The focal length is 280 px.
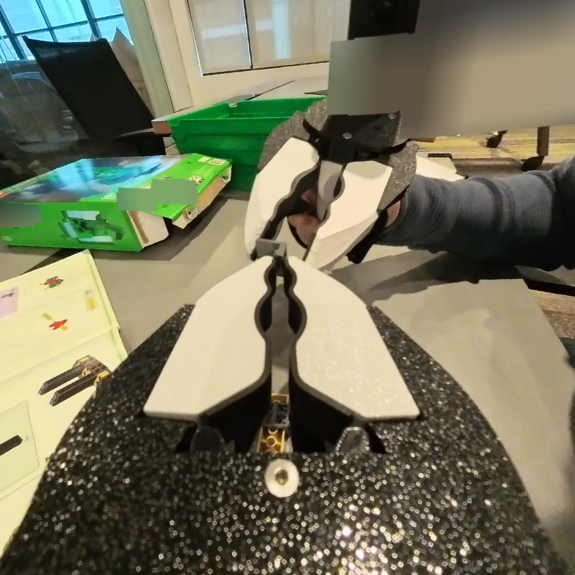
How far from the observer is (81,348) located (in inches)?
9.79

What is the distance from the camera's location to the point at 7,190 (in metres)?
0.428

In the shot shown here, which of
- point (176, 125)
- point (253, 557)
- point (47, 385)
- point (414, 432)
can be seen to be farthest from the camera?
point (176, 125)

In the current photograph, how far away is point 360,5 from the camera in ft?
0.491

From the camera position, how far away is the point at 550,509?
161 mm

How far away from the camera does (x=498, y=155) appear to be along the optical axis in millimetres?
2534

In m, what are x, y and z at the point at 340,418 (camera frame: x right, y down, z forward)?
(0.012, 0.030, 0.067)

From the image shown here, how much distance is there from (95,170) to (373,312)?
561mm

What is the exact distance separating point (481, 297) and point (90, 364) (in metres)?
0.363

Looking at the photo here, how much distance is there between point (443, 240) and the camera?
0.936 ft

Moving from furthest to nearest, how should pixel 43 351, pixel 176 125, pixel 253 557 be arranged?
pixel 176 125 > pixel 43 351 > pixel 253 557

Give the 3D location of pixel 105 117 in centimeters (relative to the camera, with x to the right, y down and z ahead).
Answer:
(-73.4, -68.2, 110.4)

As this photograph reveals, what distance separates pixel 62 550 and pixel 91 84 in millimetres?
1540

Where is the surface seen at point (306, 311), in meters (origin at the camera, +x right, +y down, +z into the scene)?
(0.006, 0.008, 0.094)

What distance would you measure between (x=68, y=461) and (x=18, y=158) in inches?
168.87

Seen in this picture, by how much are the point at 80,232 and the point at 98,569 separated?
1.507ft

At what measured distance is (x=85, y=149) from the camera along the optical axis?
291.1cm

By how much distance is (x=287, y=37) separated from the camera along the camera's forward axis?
129.29 inches

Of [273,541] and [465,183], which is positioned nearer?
[273,541]

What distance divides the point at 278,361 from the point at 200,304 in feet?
0.528

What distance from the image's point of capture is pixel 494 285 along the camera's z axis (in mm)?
299

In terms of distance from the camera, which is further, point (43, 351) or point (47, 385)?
point (43, 351)

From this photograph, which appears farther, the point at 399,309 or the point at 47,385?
the point at 399,309
